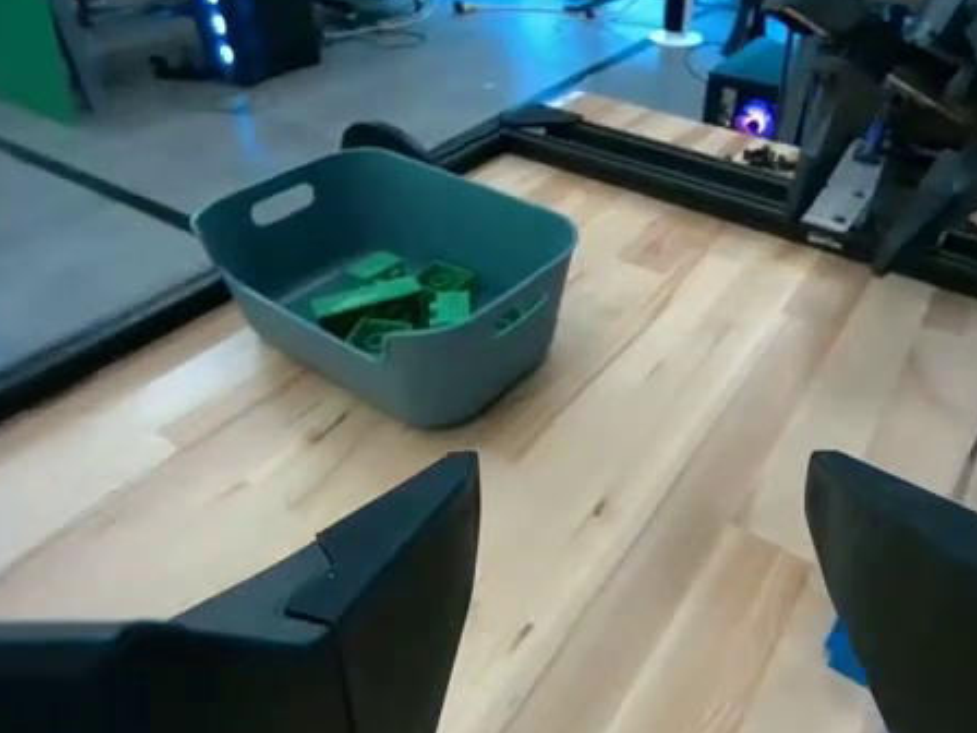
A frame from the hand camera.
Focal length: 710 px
Looking at the image, does the small green block at (378, 265) sit to the right of the end effector?
no
Does the TCP fall short of the small green block at (378, 265) after 80 cm along its heading?
no
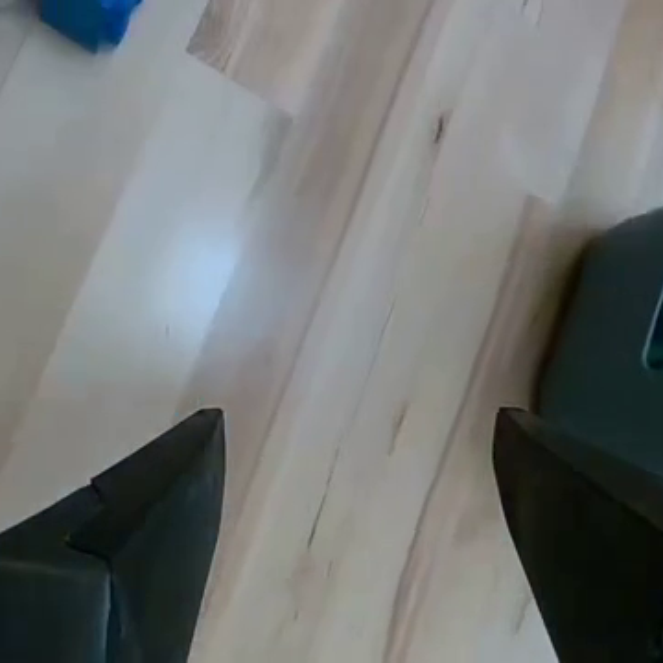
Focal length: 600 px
Looking at the image, does the teal bin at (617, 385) sit to the right of the end effector?
yes
Does the TCP fall short of the teal bin after 5 cm along its heading?
yes
